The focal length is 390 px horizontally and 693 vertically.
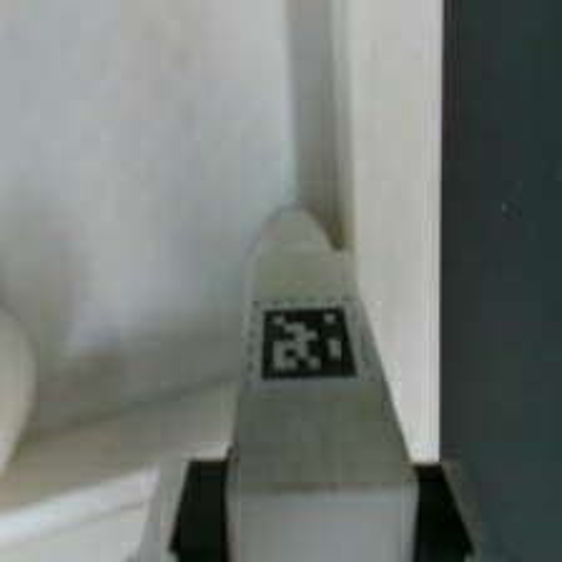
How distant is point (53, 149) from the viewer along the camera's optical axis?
5.34 inches

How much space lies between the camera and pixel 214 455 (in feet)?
0.458

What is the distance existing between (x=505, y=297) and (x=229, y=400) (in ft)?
0.380

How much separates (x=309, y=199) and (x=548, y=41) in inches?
3.69

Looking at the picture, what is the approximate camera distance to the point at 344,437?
0.070m

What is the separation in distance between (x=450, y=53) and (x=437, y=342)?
2.33 inches

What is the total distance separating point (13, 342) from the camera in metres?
0.144

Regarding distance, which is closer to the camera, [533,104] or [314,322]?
[314,322]

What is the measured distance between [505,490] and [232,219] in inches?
5.71

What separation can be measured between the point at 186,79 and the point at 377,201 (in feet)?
0.223

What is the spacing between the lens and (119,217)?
142 millimetres

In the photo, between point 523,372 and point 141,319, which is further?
point 523,372

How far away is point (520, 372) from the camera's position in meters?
0.173

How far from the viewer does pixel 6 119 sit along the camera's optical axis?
0.132m

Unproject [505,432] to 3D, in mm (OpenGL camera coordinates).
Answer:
(99, -39, -179)

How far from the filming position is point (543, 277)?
165 mm

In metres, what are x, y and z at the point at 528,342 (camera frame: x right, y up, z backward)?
(0.104, -0.016, -0.171)

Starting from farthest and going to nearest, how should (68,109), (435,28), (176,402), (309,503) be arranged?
1. (176,402)
2. (68,109)
3. (435,28)
4. (309,503)

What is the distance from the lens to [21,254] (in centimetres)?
14.1

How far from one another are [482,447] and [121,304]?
15.8 centimetres

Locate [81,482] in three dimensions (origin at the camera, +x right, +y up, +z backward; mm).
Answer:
(-72, -41, -141)

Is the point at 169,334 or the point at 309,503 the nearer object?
the point at 309,503

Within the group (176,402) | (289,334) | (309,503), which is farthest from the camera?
(176,402)
